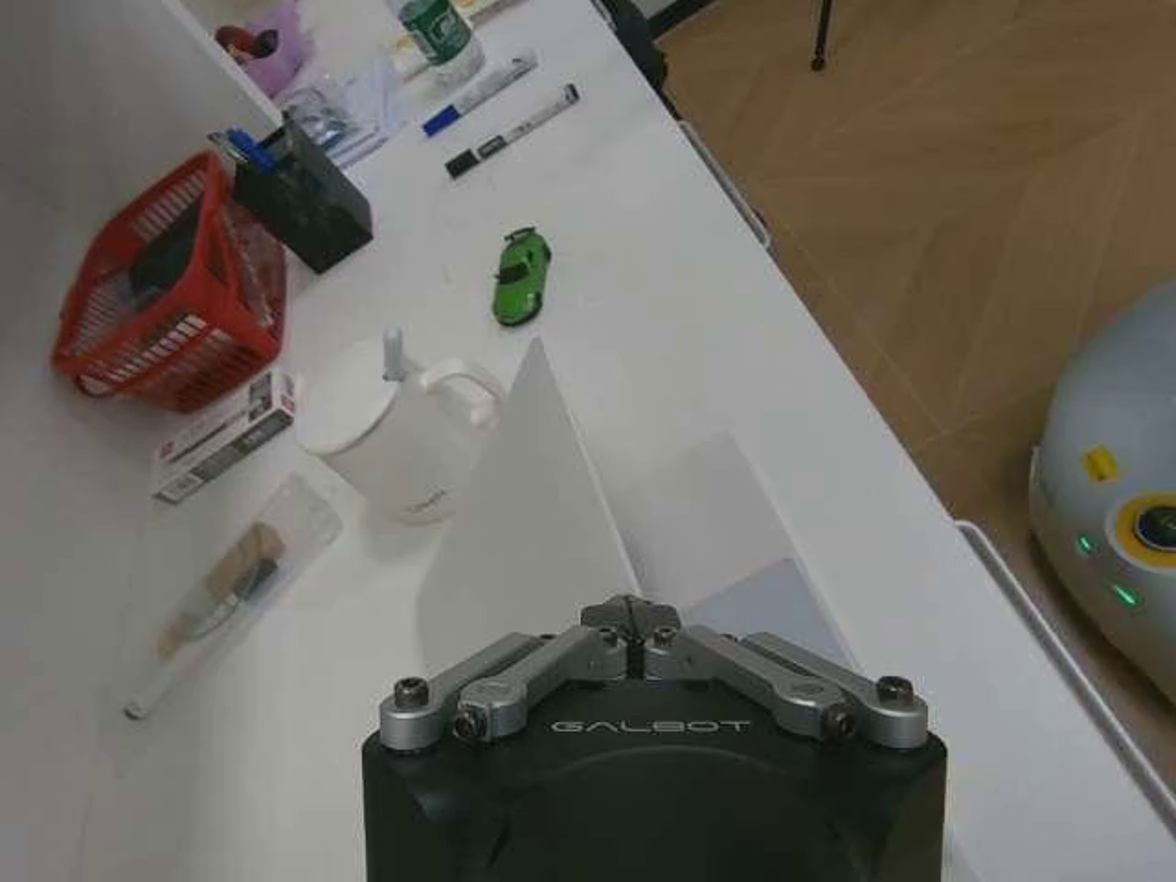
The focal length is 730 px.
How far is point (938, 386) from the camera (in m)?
1.16
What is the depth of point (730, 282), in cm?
45.8
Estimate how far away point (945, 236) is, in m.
1.33
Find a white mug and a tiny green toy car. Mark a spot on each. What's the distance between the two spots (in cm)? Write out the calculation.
White mug: at (397, 441), depth ≈ 42.4 cm
Tiny green toy car: at (522, 278), depth ≈ 53.2 cm
Difference in the image plane ≈ 13.7 cm
Depth difference = 53.2 − 42.4 = 10.8 cm
Straight-line distance = √(difference in the image plane² + depth difference²) = √(13.7² + 10.8²) = 17.4 cm
